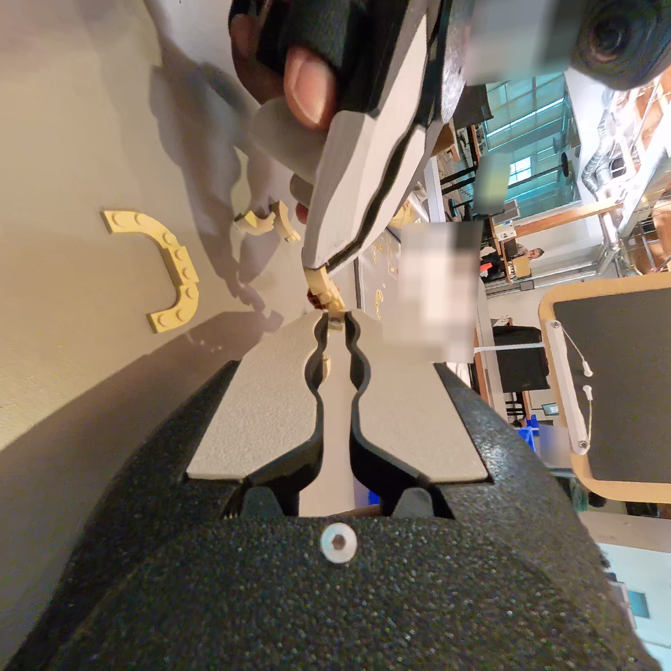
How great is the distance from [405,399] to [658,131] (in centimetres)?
556.5

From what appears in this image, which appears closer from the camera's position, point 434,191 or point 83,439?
point 83,439

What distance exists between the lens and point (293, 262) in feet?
0.669

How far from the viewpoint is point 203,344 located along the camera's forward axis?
0.139 meters

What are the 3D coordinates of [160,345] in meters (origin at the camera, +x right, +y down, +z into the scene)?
(-0.071, 0.004, 0.123)

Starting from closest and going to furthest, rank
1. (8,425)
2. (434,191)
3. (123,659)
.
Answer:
(123,659)
(8,425)
(434,191)

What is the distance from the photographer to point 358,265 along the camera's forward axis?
0.902 feet

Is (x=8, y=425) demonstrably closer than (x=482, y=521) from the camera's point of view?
No

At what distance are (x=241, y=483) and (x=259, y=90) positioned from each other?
7.08 inches

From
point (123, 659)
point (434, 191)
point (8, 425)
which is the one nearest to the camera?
point (123, 659)

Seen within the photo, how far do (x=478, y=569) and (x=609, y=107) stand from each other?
760.4 cm

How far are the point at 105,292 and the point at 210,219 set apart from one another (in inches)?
2.53

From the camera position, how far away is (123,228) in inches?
4.54

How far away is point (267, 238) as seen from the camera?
0.612 feet

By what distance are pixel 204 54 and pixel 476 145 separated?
4.969 metres

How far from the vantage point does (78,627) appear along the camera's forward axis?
0.143 ft

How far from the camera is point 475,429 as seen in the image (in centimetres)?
7.4

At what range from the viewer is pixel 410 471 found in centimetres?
6.5

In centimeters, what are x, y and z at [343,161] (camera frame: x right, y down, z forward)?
(0.3, -6.1, 10.6)

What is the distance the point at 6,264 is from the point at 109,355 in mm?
37

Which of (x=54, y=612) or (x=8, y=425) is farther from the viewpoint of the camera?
(x=8, y=425)

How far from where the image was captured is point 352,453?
0.252 ft

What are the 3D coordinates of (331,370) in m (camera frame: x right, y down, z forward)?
(-0.002, 0.026, 0.220)
